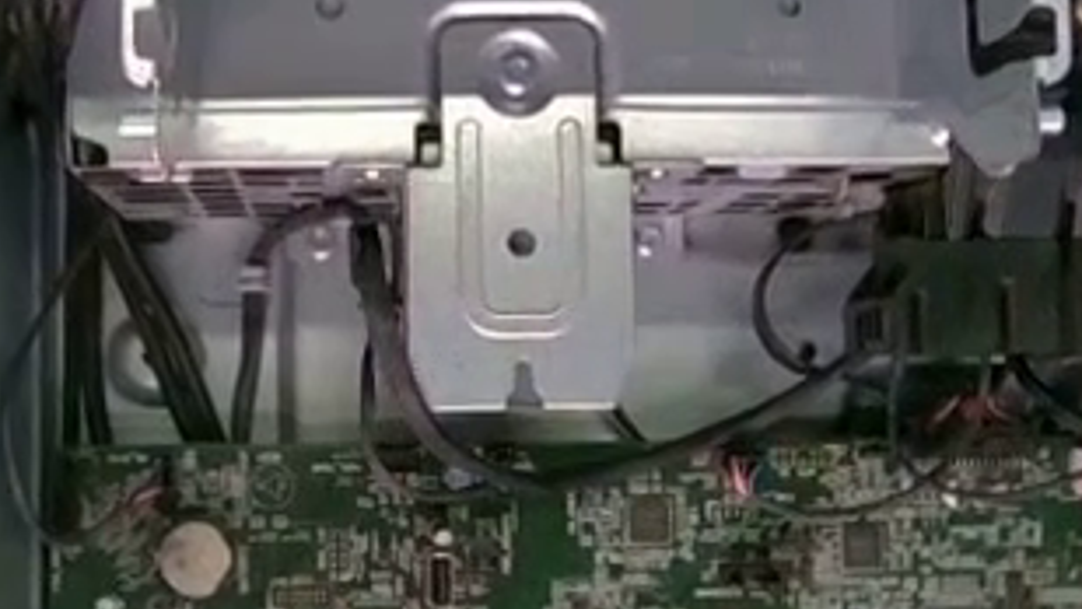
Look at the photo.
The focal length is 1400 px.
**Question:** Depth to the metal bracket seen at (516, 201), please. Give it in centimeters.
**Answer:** 29.9 centimeters.

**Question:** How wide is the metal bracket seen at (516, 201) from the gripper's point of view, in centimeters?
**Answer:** 4.7 centimeters.

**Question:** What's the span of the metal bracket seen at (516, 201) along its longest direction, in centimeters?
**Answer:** 8.7 centimeters.

